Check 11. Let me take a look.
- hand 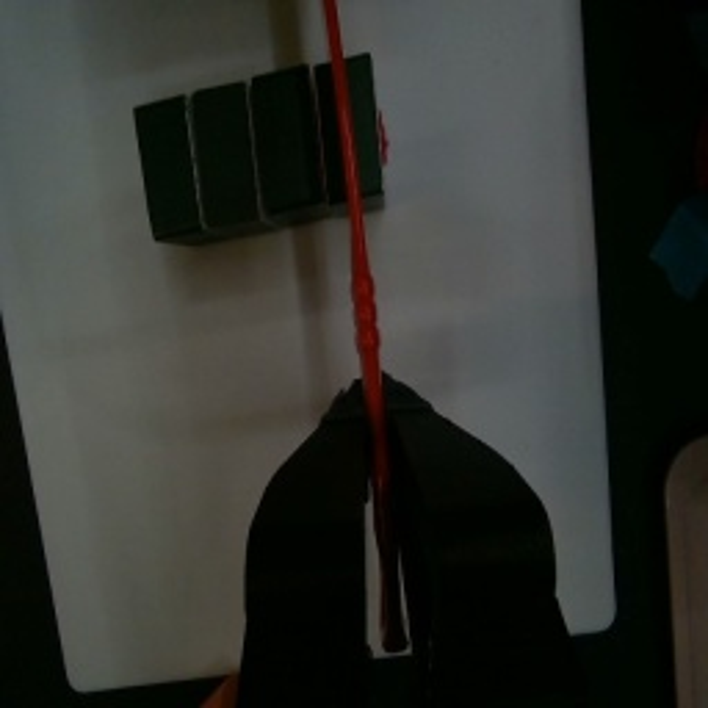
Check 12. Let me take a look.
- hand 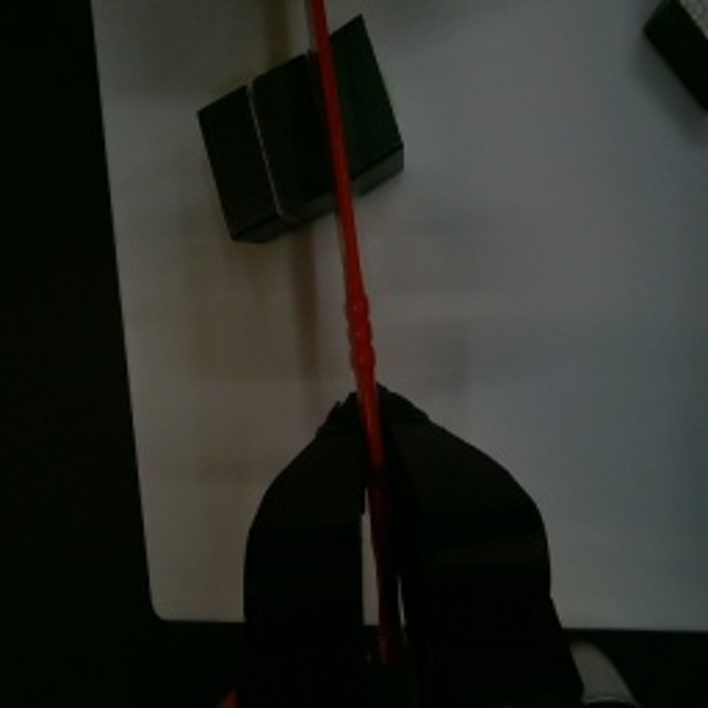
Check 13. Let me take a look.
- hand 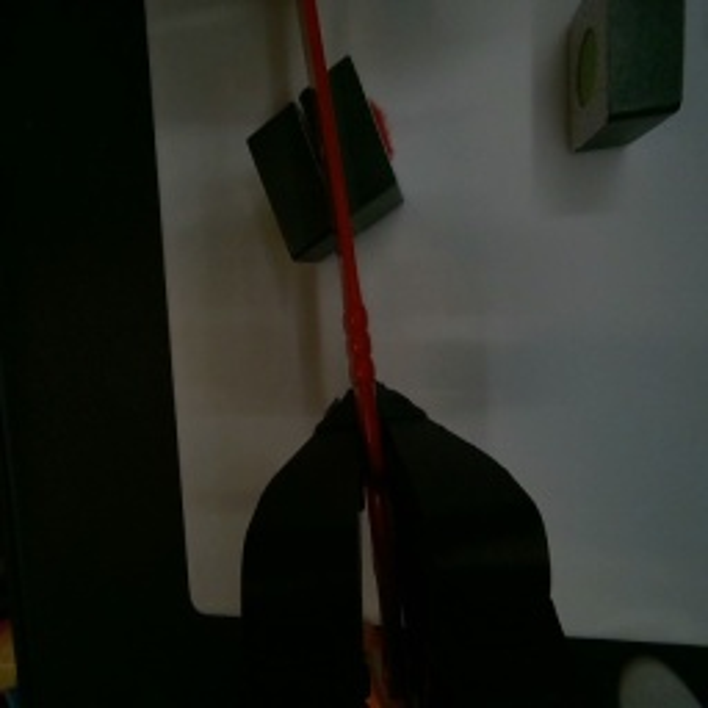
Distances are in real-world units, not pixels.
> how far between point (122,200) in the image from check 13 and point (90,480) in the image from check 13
104 millimetres
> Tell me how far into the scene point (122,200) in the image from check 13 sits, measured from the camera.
192 millimetres
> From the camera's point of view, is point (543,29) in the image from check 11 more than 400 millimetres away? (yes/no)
No
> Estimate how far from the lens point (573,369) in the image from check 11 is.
190 millimetres
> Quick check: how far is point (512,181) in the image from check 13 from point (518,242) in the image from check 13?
18 millimetres
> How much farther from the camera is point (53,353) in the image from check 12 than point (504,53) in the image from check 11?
38 millimetres
